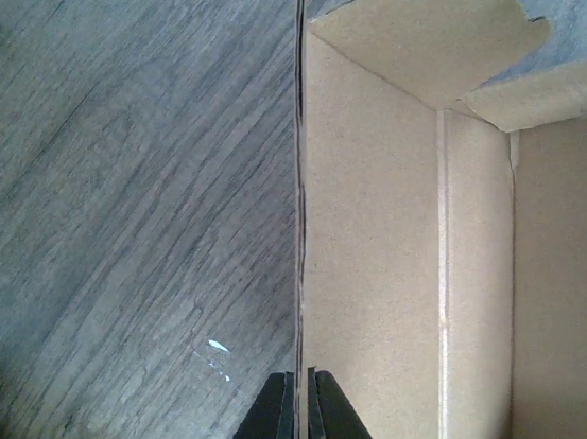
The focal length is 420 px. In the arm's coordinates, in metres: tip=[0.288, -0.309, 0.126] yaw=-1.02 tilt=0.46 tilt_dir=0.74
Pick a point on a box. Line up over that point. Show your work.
Box: at (469, 275)
Where the gripper would land: (323, 316)
Offset right in the picture: about 0.066 m
Offset up in the picture: about 0.022 m
Picture right, in the arm's axes = (cos(yaw), sin(yaw)) = (cos(-1.02), sin(-1.02)) = (0.523, -0.852)
Picture up, in the arm's axes = (-sin(yaw), cos(yaw)) = (0.852, 0.523)
Move = offset right * picture right + offset up * picture up = 0.066 * (0.523, -0.852) + 0.022 * (0.852, 0.523) = (0.053, -0.045) m
Goal = tip + move = (0.288, -0.309) + (0.053, -0.045) = (0.341, -0.354) m
Distance to move = sqrt(0.053^2 + (-0.045)^2) = 0.070 m
Already lined up (within 0.02 m)? 0.070 >= 0.02, so no
